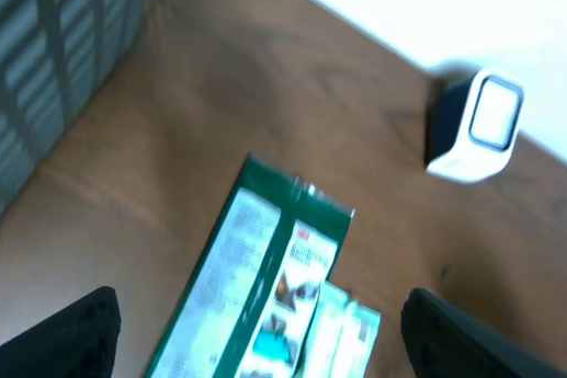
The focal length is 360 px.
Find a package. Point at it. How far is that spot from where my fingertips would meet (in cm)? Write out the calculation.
Where the fingertips would meet: pixel (254, 307), depth ≈ 9.5 cm
Package: pixel (235, 335), depth ≈ 33.0 cm
Ahead = object depth − fingertip depth = 33.0 − 9.5 = 23.5 cm
Right of the fingertips ≈ -2.0 cm
Down from the fingertips ≈ 11.0 cm
Total distance = √(ahead² + right² + down²) = √(23.5² + (-2.0)² + 11.0²) = 26.0 cm
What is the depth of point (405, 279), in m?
0.429
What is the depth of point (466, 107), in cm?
42.2
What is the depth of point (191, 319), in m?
0.322
